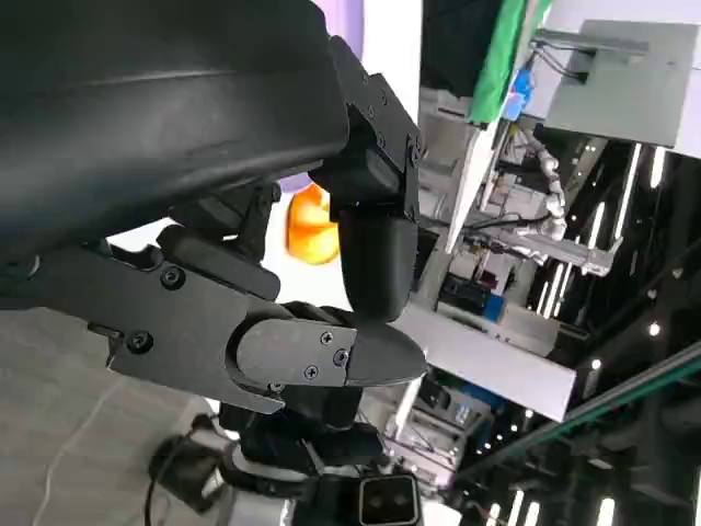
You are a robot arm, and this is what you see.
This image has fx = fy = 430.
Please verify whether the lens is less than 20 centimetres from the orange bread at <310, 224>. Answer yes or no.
No.
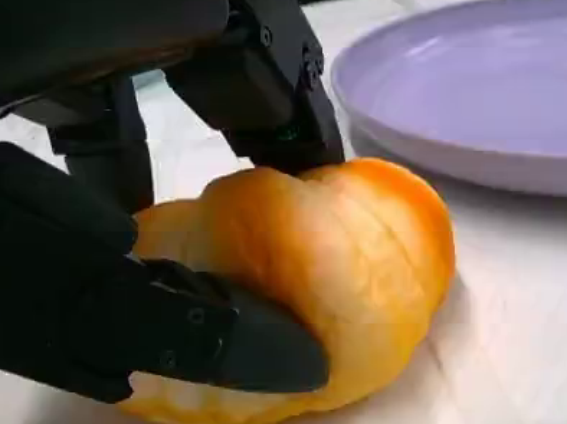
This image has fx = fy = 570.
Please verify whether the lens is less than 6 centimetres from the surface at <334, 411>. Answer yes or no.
No.
